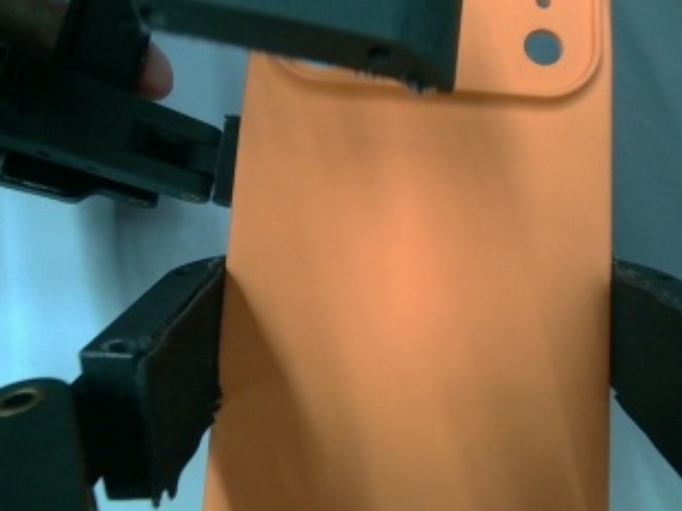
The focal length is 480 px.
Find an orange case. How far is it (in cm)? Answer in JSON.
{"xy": [415, 332], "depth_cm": 8.0}
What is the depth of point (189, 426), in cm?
7.1
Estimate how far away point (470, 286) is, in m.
0.080
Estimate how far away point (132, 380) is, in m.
0.057
